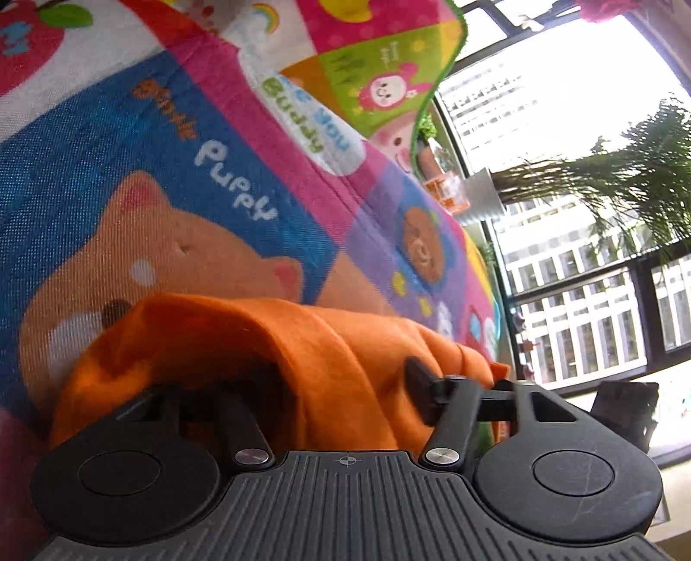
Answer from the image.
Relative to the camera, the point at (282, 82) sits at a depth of 0.22 m.
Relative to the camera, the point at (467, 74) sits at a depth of 2.16 m.
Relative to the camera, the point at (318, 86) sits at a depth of 0.43 m.
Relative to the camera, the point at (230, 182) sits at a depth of 0.17 m.
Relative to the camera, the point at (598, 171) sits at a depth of 1.27 m.
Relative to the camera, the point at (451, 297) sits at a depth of 0.36 m.
